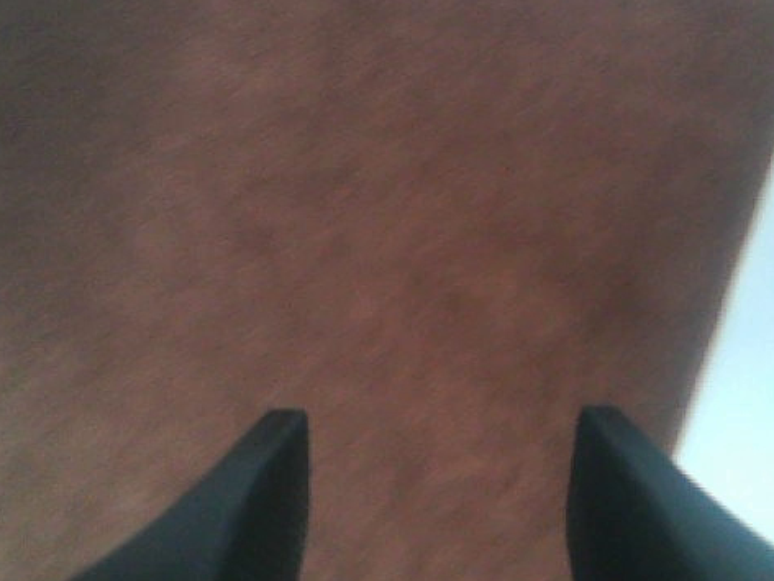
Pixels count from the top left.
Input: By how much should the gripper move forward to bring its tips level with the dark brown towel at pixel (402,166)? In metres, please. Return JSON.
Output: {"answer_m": 0.177}
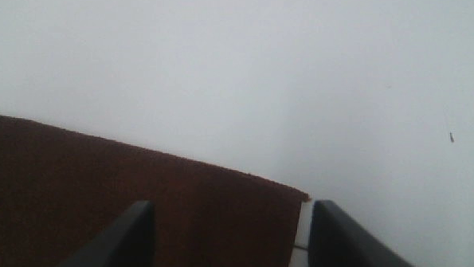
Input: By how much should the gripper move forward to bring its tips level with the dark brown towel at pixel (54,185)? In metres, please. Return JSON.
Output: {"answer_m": 0.078}
